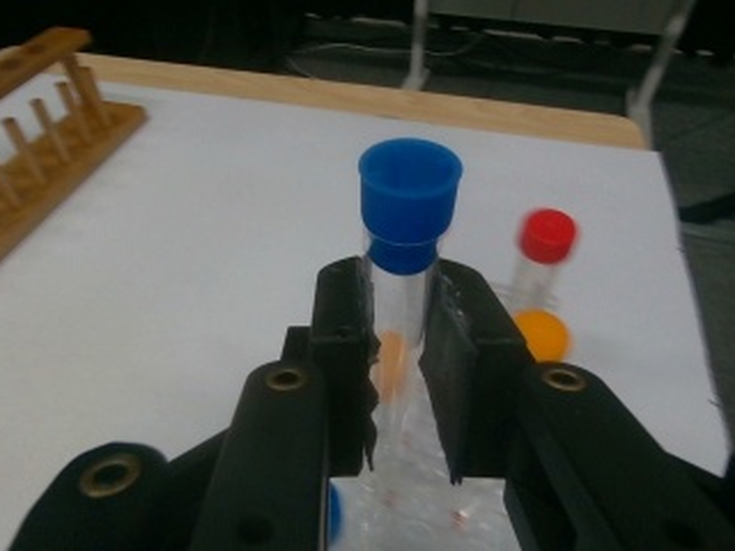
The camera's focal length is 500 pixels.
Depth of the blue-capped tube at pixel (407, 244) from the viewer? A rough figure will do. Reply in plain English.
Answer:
Looks like 7 centimeters.
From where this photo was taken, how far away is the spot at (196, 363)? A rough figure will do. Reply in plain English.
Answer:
It's roughly 30 centimeters from the lens.
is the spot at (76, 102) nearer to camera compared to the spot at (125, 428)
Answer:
No
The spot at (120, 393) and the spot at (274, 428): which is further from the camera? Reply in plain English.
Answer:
The spot at (120, 393) is the farther one.
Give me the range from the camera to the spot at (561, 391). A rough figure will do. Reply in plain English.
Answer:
It's about 7 centimeters away.
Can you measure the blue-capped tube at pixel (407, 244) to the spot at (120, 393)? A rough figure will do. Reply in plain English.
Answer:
I'd say 26 centimeters.
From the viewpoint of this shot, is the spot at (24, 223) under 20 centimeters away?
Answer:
No
